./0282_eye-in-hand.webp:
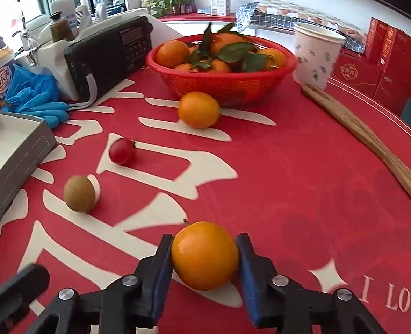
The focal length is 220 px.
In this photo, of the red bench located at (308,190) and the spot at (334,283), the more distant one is the red bench located at (308,190).
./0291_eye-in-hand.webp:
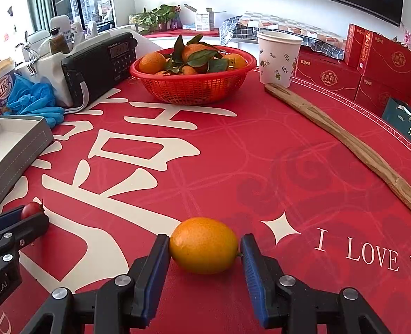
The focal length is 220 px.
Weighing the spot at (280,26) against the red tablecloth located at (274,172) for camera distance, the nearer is the red tablecloth located at (274,172).
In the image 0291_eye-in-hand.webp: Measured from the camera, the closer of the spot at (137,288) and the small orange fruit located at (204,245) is the spot at (137,288).
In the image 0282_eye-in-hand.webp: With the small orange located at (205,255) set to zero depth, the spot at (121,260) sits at three centimetres.
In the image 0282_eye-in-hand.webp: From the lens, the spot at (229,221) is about thirteen centimetres away.
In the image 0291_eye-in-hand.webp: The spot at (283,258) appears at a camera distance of twelve centimetres.
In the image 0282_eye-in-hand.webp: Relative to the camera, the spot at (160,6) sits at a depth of one hundred thirty-nine centimetres.
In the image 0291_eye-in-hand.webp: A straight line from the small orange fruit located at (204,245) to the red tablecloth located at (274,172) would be ten centimetres long.
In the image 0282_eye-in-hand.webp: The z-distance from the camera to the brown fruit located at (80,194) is thirteen centimetres.
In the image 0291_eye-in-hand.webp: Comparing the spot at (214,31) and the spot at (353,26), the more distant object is the spot at (214,31).
